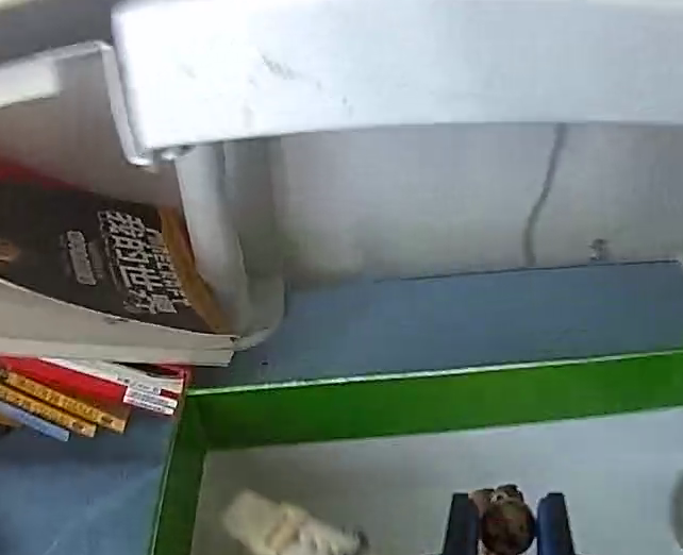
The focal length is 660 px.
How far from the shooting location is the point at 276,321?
0.420 metres

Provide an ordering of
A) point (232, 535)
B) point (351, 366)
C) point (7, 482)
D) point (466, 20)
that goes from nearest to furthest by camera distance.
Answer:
point (466, 20), point (232, 535), point (7, 482), point (351, 366)

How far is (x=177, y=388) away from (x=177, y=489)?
4.36 inches

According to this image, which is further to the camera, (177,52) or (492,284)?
(492,284)

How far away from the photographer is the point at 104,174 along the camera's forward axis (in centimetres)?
42.3

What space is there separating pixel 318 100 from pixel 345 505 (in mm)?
197

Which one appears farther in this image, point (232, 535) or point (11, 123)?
point (11, 123)

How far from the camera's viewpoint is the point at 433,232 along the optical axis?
0.463 meters

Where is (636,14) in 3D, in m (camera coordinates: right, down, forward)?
(0.049, -0.048, 0.100)

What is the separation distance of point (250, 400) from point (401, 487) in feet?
0.242

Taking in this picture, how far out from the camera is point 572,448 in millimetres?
267

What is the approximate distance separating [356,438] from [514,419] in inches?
2.67

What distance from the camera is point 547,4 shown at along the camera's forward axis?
10.0 centimetres

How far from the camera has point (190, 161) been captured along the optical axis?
34.7 cm

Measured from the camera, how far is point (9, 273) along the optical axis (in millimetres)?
298

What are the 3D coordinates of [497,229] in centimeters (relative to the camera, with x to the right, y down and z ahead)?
(11.1, -3.6, 46.2)

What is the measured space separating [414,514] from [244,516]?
78mm

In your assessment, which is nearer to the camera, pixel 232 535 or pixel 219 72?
pixel 219 72

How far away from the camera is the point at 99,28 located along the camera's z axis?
0.110 m

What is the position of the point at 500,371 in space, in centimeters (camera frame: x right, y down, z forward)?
(6.2, 3.7, 25.1)

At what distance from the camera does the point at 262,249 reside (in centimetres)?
45.1

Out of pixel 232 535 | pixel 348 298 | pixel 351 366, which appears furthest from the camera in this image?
pixel 348 298

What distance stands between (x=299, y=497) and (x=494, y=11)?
0.217 m
